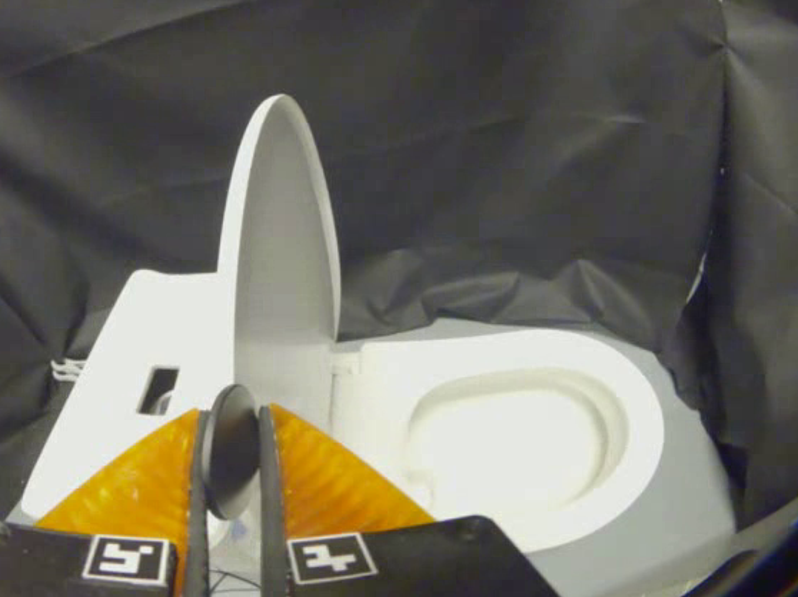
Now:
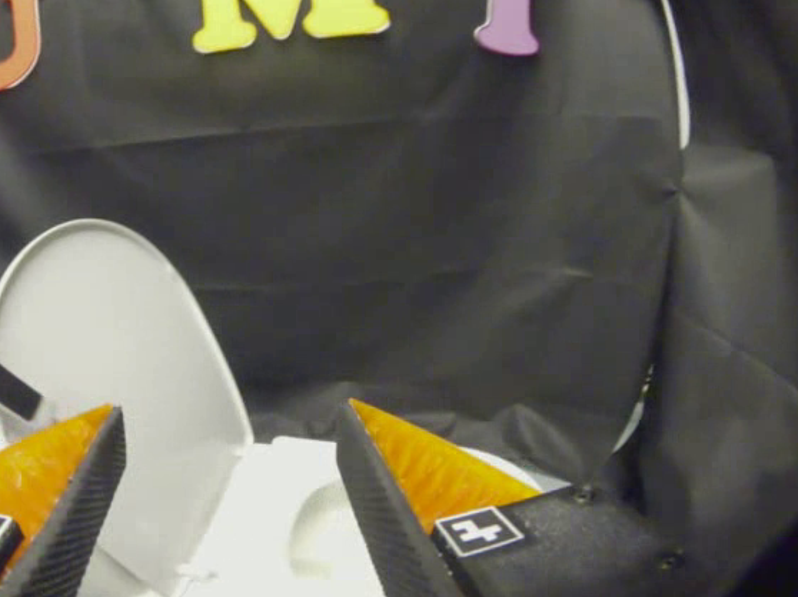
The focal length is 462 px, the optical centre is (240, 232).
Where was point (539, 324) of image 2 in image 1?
[594, 178]
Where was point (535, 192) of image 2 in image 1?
[575, 41]
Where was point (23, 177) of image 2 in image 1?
[6, 104]
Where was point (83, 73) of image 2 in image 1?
out of view
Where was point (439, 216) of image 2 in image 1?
[481, 69]
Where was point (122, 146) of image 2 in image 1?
[109, 44]
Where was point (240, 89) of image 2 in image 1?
out of view
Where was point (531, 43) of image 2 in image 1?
out of view
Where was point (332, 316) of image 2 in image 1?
[383, 187]
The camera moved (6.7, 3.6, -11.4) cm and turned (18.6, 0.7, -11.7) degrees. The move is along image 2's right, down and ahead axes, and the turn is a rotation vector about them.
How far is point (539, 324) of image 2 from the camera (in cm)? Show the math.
In image 1: (594, 178)
Lens distortion: too large to triangulate
Depth ≈ 93.1 cm
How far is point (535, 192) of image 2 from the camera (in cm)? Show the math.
In image 1: (575, 41)
Lens distortion: too large to triangulate
Depth ≈ 86.8 cm
